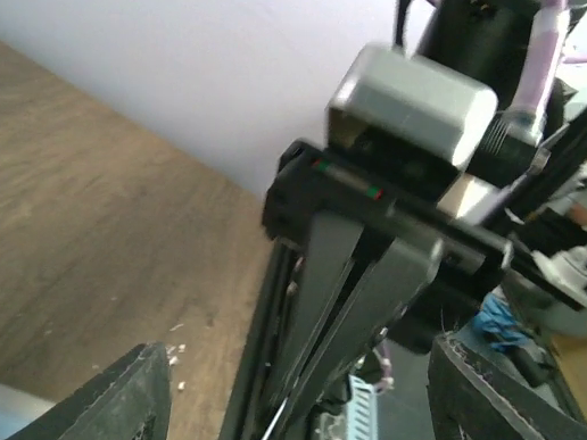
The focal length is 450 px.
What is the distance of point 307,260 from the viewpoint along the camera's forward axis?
16.3 centimetres

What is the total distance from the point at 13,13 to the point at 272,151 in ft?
1.57

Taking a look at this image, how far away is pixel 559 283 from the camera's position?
125.4cm

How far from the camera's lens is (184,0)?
674mm

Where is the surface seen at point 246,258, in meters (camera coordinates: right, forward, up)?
(-0.064, 0.609, -0.052)

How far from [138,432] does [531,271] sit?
55.23 inches

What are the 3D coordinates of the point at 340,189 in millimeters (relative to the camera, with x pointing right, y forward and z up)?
(18, 174, 12)

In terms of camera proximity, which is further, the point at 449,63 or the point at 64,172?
the point at 64,172

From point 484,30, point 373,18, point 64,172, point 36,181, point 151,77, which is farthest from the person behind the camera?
point 151,77

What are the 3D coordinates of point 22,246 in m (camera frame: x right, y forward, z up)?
(-0.261, 0.428, -0.025)

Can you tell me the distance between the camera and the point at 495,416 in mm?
65

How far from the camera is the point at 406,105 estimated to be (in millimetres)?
116

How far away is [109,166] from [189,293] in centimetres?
22.1

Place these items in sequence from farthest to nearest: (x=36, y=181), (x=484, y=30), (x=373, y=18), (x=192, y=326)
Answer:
(x=373, y=18)
(x=36, y=181)
(x=192, y=326)
(x=484, y=30)

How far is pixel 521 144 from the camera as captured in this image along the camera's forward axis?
0.12 m

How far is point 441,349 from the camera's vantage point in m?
0.09

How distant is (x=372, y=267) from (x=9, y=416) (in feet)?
0.95

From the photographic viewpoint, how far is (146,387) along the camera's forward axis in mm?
82

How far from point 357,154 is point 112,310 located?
35.8cm

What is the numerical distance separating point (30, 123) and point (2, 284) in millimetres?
272

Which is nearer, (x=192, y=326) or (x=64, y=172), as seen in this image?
(x=192, y=326)

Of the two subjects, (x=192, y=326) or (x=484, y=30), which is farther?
(x=192, y=326)

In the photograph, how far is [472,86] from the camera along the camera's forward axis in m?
0.12
